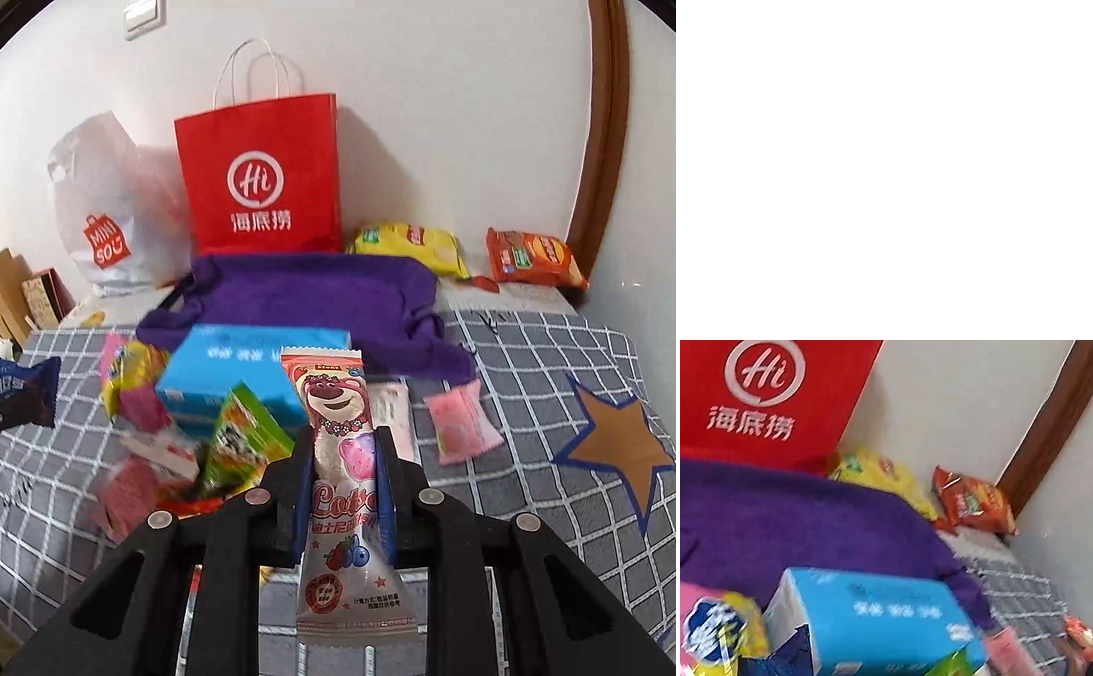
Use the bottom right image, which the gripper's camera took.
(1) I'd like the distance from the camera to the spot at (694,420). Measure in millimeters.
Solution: About 384 mm from the camera.
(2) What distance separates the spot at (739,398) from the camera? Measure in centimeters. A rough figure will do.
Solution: 40 cm.
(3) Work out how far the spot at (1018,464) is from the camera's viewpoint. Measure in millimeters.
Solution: Estimated at 807 mm.
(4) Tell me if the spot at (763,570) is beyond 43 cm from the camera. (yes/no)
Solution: No
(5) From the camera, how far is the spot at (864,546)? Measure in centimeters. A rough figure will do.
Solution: About 45 cm from the camera.
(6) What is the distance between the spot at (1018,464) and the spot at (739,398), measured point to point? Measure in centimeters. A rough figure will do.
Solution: ~59 cm
